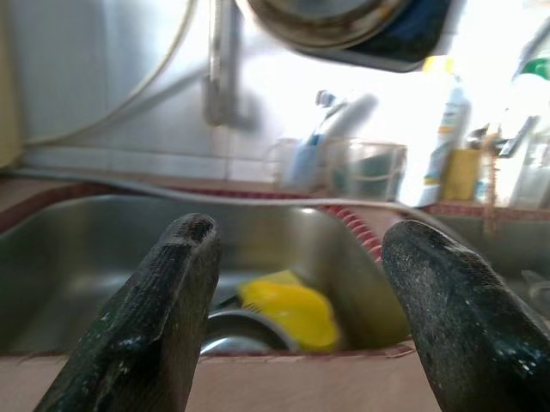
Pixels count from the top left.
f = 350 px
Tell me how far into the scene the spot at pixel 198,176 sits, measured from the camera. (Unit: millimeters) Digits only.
585
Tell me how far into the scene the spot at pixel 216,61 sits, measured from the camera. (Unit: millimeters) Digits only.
505
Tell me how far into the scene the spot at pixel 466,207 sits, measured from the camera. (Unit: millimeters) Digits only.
594
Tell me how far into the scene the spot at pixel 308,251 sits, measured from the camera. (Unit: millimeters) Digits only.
542
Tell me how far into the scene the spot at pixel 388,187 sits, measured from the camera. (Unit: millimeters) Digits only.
521
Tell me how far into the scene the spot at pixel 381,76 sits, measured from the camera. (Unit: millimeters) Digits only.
571
